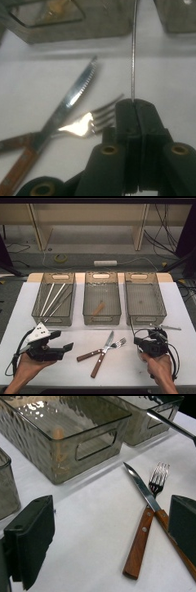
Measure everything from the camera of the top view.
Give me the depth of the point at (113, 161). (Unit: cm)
Approx. 6.5 cm
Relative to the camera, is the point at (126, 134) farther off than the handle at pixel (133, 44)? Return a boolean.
False
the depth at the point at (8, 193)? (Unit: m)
Approx. 0.194 m
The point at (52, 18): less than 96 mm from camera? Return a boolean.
False
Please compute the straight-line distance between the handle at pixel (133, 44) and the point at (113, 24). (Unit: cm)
Approx. 2.7 cm
